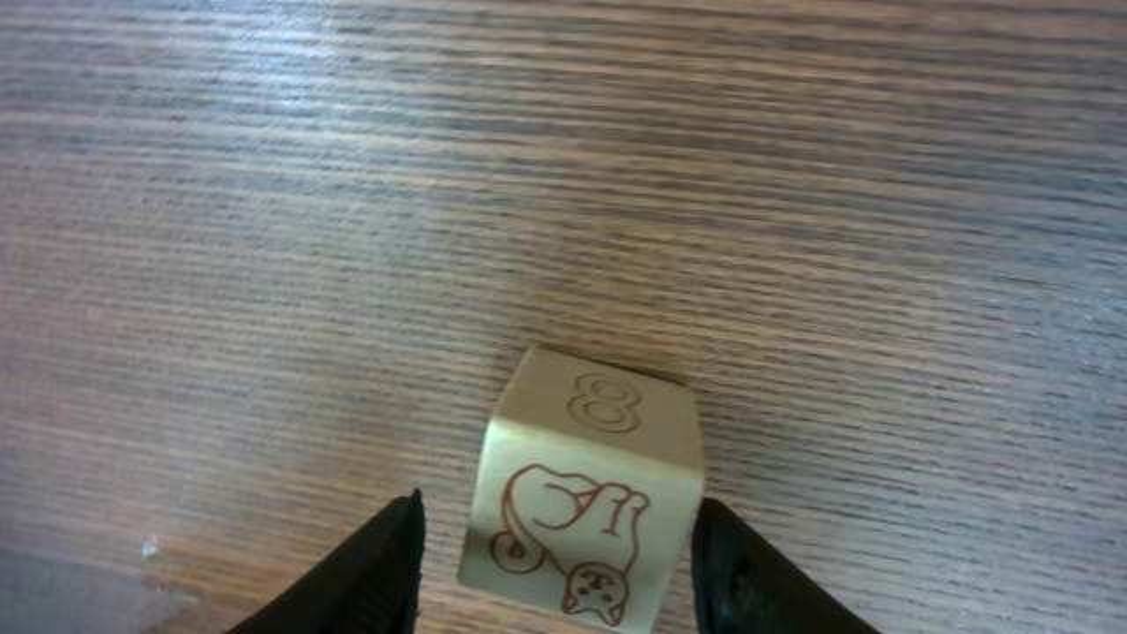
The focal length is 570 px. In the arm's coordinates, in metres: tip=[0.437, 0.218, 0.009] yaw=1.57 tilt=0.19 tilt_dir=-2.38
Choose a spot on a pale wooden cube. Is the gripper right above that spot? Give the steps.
Pale wooden cube: at (589, 492)
Spot straight below the gripper: (556, 525)
Gap right in the image: about 0.006 m
Gap up in the image: about 0.016 m
Image right, in the arm's axes = (cos(yaw), sin(yaw)) = (cos(1.57), sin(1.57)) = (0.001, 1.000)
Image up, in the arm's axes = (-sin(yaw), cos(yaw)) = (-1.000, 0.001)
Move = gap right * image right + gap up * image up = 0.006 * (0.001, 1.000) + 0.016 * (-1.000, 0.001) = (-0.016, 0.006) m
Goal = tip + move = (0.437, 0.218) + (-0.016, 0.006) = (0.421, 0.224) m
Distance to move = sqrt((-0.016)^2 + 0.006^2) = 0.017 m
Lined up (within 0.02 m)? 0.017 < 0.02, so yes
